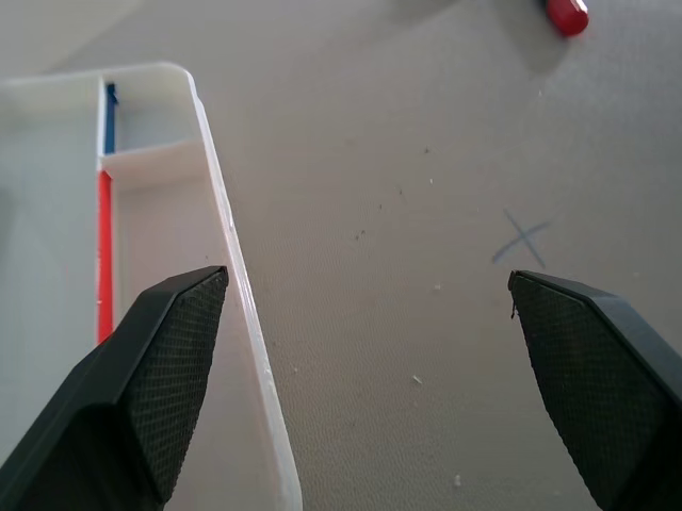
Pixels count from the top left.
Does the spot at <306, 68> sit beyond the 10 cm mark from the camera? yes
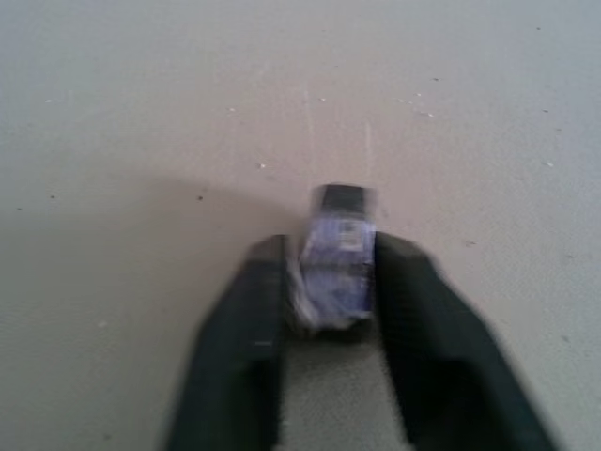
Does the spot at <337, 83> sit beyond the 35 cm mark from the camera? no
